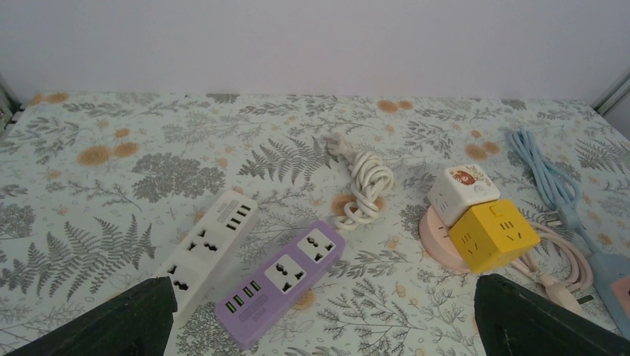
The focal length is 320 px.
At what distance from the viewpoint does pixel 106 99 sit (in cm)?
53.3

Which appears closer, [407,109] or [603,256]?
[603,256]

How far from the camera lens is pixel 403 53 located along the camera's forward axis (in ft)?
1.881

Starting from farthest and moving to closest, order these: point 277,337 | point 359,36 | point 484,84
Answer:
point 484,84
point 359,36
point 277,337

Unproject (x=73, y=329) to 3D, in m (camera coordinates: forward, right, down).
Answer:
(0.063, -0.048, 0.030)

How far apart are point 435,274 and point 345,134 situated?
10.48 inches

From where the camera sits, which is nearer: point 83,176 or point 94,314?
point 94,314

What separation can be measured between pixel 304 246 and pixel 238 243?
81mm

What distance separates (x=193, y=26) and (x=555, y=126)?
2.328 feet

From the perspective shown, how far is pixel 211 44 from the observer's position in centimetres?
50.8

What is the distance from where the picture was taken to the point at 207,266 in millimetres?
340

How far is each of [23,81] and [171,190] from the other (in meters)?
0.327

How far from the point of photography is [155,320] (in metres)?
0.085

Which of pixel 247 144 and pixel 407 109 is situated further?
pixel 407 109

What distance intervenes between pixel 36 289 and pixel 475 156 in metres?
0.631

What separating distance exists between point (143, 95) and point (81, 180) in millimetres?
195

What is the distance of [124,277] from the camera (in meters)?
0.350

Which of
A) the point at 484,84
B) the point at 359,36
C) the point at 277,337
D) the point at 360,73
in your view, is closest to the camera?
the point at 277,337

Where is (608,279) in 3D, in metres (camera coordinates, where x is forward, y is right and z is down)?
(0.402, 0.369, 0.130)

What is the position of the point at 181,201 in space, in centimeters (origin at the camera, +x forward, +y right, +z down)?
(42.3, -17.8, 3.2)

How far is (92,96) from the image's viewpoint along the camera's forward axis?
0.532m

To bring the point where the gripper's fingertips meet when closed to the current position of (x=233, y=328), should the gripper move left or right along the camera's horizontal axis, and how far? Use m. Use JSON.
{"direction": "left", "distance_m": 0.080}

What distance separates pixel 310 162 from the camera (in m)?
0.499

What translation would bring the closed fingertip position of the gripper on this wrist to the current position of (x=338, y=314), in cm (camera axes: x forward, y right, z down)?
(25.9, 2.3, 11.8)

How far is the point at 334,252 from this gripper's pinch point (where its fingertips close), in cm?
28.1

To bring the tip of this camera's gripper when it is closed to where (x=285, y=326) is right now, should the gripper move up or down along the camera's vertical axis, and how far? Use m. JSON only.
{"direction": "down", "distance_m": 0.124}

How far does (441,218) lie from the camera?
41.5 cm
